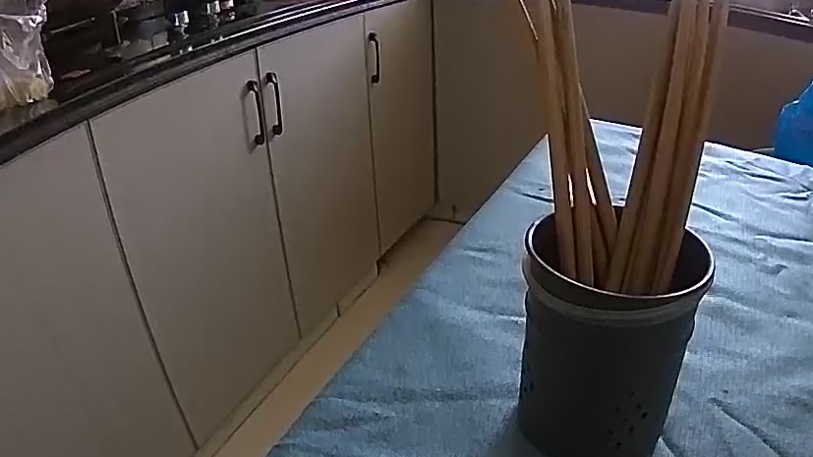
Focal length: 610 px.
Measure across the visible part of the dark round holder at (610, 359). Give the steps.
Actual span ≈ 7.1 cm
Edge pixels: (523, 338), (685, 354)
Span in the image = √((685 - 523)² + (354 - 338)²) = 163 px
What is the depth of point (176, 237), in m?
0.941
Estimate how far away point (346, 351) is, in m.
1.454
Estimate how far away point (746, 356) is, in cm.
34.4
